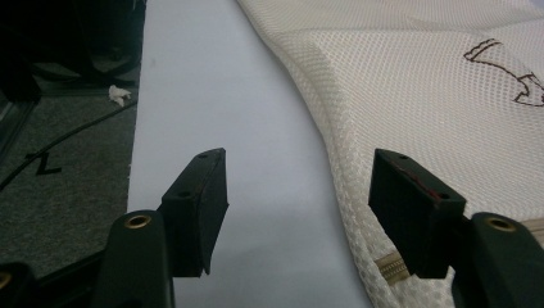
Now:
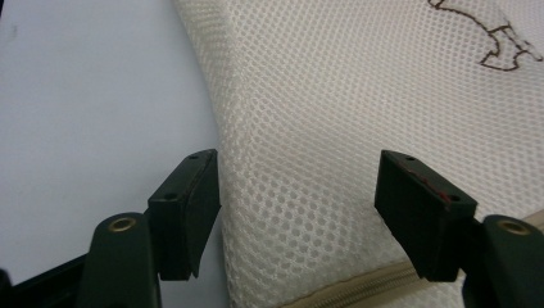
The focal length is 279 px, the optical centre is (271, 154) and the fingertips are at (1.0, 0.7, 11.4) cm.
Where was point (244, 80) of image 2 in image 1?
[340, 97]
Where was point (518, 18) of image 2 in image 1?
[540, 70]
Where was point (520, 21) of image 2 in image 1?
[541, 72]
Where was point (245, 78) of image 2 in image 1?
[341, 97]
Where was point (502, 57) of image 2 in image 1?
[532, 96]
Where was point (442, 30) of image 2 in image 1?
[478, 76]
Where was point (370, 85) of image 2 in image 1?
[429, 110]
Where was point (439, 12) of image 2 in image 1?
[474, 63]
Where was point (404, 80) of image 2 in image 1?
[455, 109]
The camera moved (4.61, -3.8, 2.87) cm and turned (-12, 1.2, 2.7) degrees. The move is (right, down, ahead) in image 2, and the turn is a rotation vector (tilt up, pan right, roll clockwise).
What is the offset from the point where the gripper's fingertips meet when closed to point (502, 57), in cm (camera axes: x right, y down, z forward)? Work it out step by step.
Same point in image 1: (532, 96)
Lens distortion: small
Without the rotation = (532, 96) rotated by (12, -1.2, -2.7) degrees = (535, 20)
Parallax in y = 20 − 57 = -37 px
Pixels from centre = 20 − 154 = -134 px
Depth = (focal length × move down − pixels from centre × move ahead) ÷ parallax = (279 × (-3.8) − (-134) × 2.87) ÷ (-37) = (-1060.2 − (-384.58)) ÷ (-37) = -675.62 ÷ (-37) = 18.3 cm
Right of the camera ≈ 15.3 cm
Down from the camera ≈ -6.4 cm
Offset = (right, down, depth) − fingertips = (15.3, -6.4, 18.3) − (1.0, 0.7, 11.4) = (14.3, -7.1, 6.9) cm
Would the fingertips close on that exact spot? no
